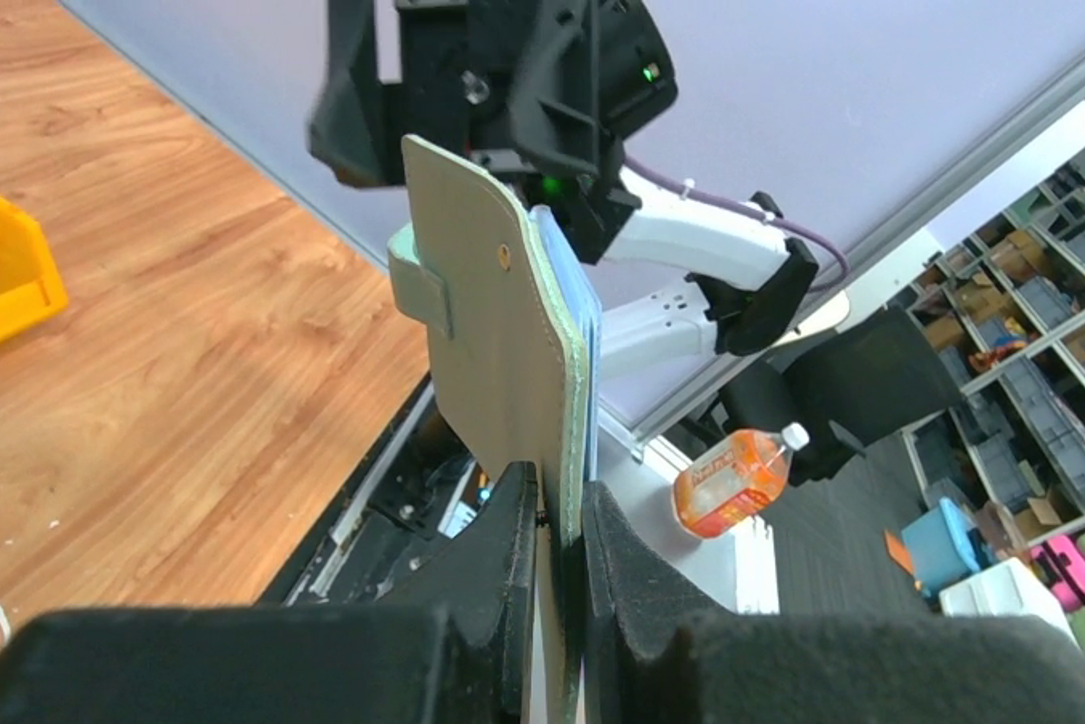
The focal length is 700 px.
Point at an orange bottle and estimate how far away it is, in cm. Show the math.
Pixel: (732, 482)
Edge pixels: (678, 521), (804, 430)
Size in pixels = sqrt((804 - 678)^2 + (521 - 430)^2) = 155 px
Real size ≈ 20.8 cm
Distance = focal length * real size / size in pixels = 700 * 20.8 / 155 = 93.9 cm
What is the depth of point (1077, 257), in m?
4.81
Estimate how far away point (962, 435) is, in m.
4.75
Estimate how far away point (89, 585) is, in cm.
44.9
